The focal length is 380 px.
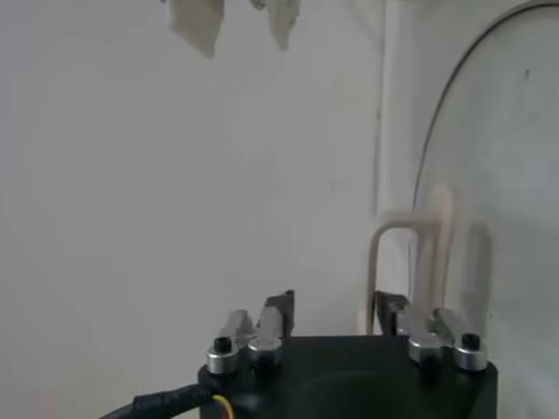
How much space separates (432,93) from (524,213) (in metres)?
0.17

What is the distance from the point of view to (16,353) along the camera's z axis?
0.70 metres

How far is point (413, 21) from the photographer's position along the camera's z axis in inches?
14.67

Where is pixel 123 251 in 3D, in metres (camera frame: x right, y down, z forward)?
(-0.259, 0.070, 0.650)

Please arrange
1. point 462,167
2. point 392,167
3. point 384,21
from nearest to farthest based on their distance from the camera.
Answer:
1. point 462,167
2. point 392,167
3. point 384,21

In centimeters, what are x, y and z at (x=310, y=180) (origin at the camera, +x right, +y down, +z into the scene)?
(5.0, -4.6, 59.5)

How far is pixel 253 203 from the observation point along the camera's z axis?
0.61 m

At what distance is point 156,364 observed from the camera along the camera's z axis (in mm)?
682

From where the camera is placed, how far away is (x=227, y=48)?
576 millimetres

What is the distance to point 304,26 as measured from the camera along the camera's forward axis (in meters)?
0.55

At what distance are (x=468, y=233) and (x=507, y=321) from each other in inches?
2.50

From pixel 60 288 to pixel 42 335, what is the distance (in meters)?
0.10

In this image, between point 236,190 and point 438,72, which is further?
point 236,190

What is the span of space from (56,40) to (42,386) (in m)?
0.59

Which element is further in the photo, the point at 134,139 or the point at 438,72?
the point at 134,139

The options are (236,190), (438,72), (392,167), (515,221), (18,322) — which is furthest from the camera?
(18,322)

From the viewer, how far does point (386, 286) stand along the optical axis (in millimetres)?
473

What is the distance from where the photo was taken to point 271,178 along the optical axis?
1.975 feet

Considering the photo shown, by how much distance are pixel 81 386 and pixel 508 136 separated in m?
0.79

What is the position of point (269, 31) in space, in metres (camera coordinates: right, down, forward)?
(-0.014, -0.267, 0.565)

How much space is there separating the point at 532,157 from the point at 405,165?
0.765 feet

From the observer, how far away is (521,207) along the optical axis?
6.67 inches

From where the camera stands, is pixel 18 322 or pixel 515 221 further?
pixel 18 322
